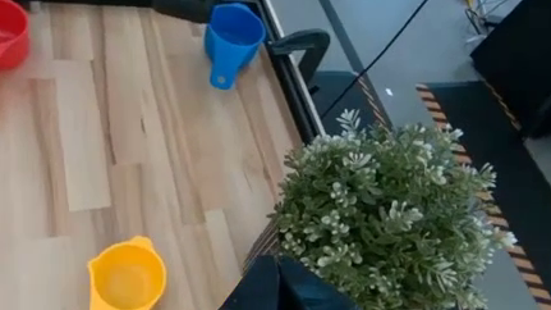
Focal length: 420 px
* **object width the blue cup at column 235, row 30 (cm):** 6.8
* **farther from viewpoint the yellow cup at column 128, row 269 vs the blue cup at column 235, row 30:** blue cup
